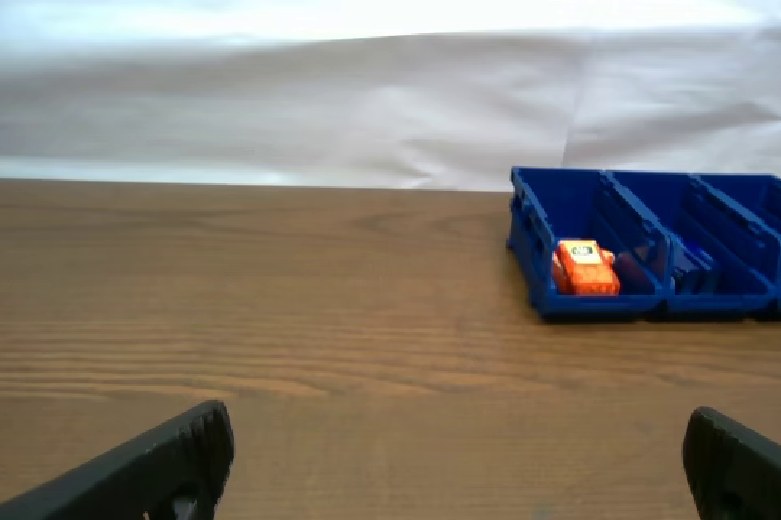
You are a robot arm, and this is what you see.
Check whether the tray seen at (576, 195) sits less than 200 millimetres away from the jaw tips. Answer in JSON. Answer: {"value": false}
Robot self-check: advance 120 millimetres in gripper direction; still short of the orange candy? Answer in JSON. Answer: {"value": true}
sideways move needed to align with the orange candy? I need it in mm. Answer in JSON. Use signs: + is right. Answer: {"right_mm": 96}
